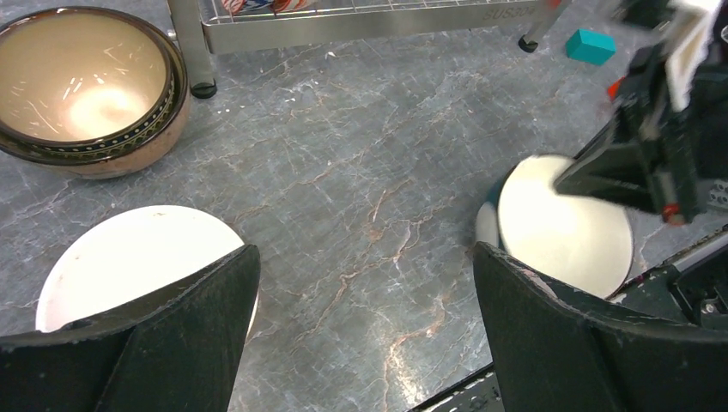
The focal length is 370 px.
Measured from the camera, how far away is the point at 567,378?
0.259 ft

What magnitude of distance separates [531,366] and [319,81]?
13.10 inches

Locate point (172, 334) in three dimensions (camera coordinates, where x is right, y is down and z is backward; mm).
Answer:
(-44, 29, -83)

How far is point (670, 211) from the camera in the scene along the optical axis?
0.23m

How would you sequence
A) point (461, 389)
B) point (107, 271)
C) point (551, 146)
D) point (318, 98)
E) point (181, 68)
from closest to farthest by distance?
1. point (107, 271)
2. point (181, 68)
3. point (461, 389)
4. point (318, 98)
5. point (551, 146)

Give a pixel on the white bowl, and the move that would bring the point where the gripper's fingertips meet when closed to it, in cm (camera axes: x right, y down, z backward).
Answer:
(129, 257), offset (-15.2, 1.4, -8.6)

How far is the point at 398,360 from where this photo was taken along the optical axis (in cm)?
28.9

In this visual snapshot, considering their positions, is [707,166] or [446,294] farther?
[446,294]

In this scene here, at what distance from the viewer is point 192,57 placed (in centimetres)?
29.6

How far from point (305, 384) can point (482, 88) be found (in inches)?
13.61

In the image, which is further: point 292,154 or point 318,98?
point 318,98

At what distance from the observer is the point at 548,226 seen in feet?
0.94

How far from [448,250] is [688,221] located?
16.7 centimetres

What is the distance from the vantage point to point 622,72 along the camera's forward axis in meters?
0.48

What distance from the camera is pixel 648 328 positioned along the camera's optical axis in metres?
0.07

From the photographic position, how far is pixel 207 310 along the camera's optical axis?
0.329ft

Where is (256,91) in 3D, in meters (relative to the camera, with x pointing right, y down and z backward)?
(-0.107, -0.109, -0.349)

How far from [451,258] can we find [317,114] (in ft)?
0.60

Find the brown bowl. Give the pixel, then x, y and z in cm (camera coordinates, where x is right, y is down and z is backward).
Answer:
(86, 82), at (-21.4, -9.4, -27.7)
